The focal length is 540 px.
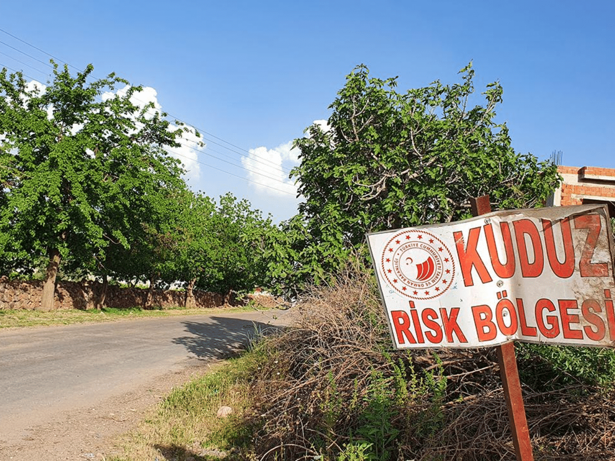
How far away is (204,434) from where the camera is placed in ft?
21.4

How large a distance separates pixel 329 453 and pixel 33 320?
1658 cm

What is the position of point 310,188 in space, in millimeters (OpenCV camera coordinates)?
(53, -775, 9851)

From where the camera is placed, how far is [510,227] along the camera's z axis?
2.88 metres

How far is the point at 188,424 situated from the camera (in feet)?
22.5

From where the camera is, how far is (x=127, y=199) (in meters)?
22.7

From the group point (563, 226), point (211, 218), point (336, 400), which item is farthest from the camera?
point (211, 218)

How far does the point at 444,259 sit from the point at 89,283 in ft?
98.8

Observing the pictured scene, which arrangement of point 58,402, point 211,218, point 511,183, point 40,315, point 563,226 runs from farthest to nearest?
point 211,218 → point 40,315 → point 511,183 → point 58,402 → point 563,226

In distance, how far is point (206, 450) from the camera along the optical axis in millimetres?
6027

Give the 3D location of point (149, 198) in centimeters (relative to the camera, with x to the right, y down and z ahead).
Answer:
(-706, -143, 2405)

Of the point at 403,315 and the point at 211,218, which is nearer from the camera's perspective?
the point at 403,315

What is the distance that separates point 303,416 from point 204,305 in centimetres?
4065

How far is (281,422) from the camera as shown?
5.59m

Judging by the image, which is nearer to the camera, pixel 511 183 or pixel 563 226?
pixel 563 226

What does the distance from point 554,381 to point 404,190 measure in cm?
489

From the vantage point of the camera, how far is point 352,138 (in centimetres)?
957

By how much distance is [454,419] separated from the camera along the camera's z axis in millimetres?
4453

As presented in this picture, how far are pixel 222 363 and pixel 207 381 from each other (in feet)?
7.94

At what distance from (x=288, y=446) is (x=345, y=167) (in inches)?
185

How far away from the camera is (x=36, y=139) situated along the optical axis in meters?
21.0

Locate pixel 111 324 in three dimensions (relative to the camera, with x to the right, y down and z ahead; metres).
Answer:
(-7.23, 3.47, 19.87)

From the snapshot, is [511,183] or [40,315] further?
[40,315]
